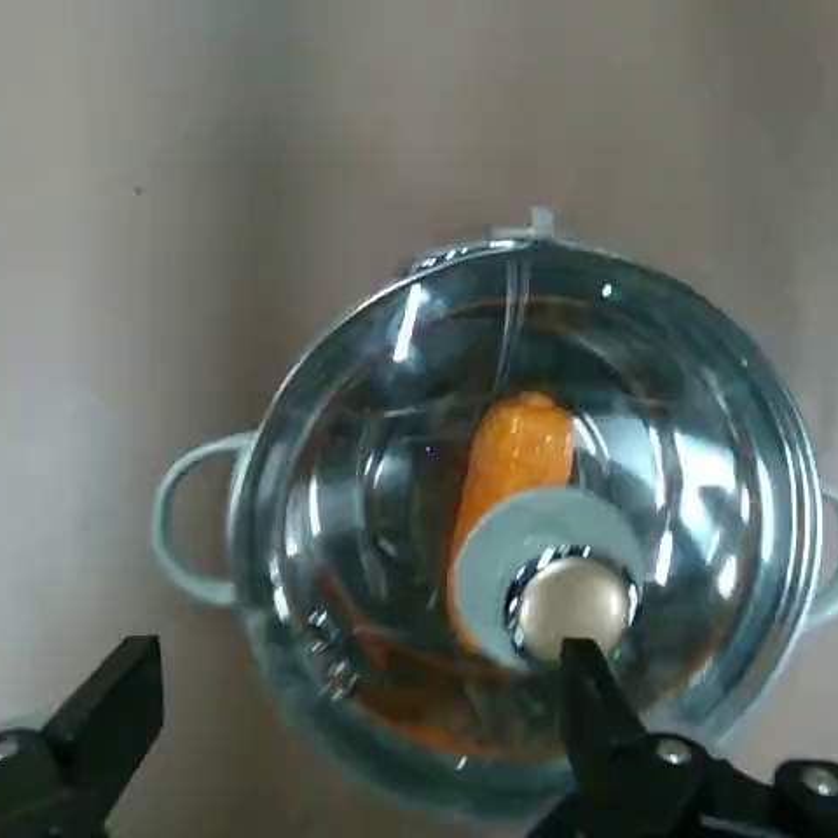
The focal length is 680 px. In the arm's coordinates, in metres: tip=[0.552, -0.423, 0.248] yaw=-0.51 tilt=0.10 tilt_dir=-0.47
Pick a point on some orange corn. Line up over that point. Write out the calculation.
Orange corn: pixel (514, 458)
Where the gripper would land: (355, 492)
Gap right in the image ≈ 0.075 m
Gap up in the image ≈ 0.016 m
Image right, in the arm's axes = (cos(yaw), sin(yaw)) = (cos(-0.51), sin(-0.51)) = (0.873, -0.488)
Image up, in the arm's axes = (-sin(yaw), cos(yaw)) = (0.488, 0.873)
Move = gap right × image right + gap up × image up = 0.075 × (0.873, -0.488) + 0.016 × (0.488, 0.873) = (0.073, -0.023) m
Goal = tip + move = (0.552, -0.423) + (0.073, -0.023) = (0.625, -0.446) m
Length of the move = √(0.073² + (-0.023)²) = 0.077 m
Already lined up (within 0.02 m)? 0.077 ≥ 0.02, so no
